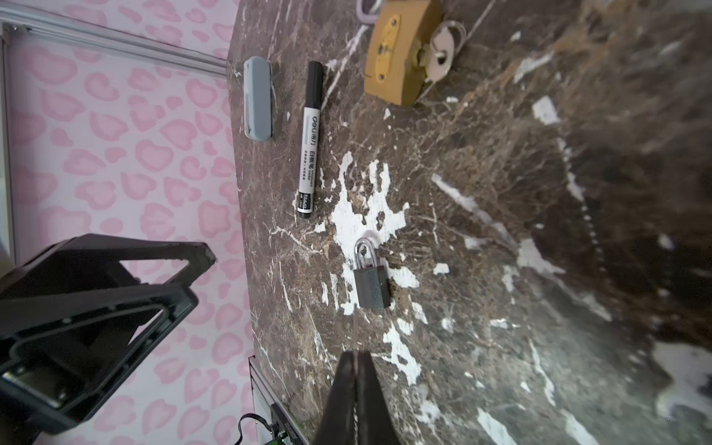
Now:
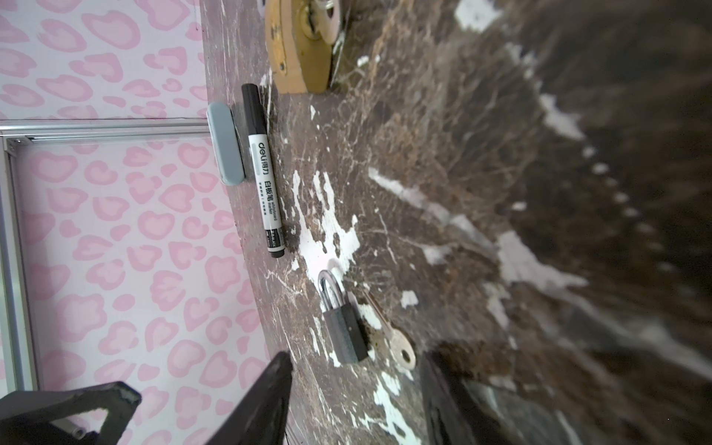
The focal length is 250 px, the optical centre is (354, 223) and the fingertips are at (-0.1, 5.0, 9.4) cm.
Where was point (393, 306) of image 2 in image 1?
[425, 272]
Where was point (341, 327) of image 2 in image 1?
[373, 282]
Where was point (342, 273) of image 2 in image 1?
[378, 243]
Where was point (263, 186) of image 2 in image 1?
[308, 154]
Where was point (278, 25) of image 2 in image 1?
[390, 47]
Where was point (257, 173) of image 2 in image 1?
[305, 142]
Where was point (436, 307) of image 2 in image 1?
[463, 276]
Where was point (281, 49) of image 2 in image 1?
[386, 65]
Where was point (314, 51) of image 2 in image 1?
[413, 77]
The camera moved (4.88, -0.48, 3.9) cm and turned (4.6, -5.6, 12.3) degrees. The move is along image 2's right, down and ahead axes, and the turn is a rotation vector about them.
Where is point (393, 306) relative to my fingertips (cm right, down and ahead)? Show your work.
In image 1: (425, 272)
Lens distortion: small
Corrected for the turn = (425, 272) rotated by (-4.6, 5.6, -12.3) degrees = (465, 275)
Parallax in x = 465 - 393 = 72 px
Pixels from centre = 465 - 354 = 111 px
Depth = (focal length · move right - pixels from centre · move ahead) / parallax = (250 · 4.88 - 111 · 3.9) / 72 = (1220 - 432.9) / 72 = 787.1 / 72 = 10.9 cm
Right of the camera ≈ 1.7 cm
Down from the camera ≈ 3.4 cm
From the fingertips = (right, down, depth) - fingertips = (1.7, 3.4, 10.9) - (-0.1, 5.0, 9.4) = (1.8, -1.6, 1.5) cm
If I closed now, would that point be between the fingertips? no
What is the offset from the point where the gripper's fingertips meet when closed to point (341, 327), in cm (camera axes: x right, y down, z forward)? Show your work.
In image 1: (373, 282)
Lens distortion: small
Corrected for the turn = (373, 282) rotated by (-4.6, 5.6, -12.3) degrees = (413, 296)
Parallax in x = 413 - 341 = 72 px
Pixels from centre = 413 - 354 = 59 px
Depth = (focal length · move right - pixels from centre · move ahead) / parallax = (250 · 4.88 - 59 · 3.9) / 72 = (1220 - 230.1) / 72 = 989.9 / 72 = 13.7 cm
Right of the camera ≈ -0.7 cm
Down from the camera ≈ 5.4 cm
From the fingertips = (right, down, depth) - fingertips = (-0.7, 5.4, 13.7) - (-0.1, 5.0, 9.4) = (-0.6, 0.4, 4.3) cm
If I closed now, would that point be between the fingertips? no
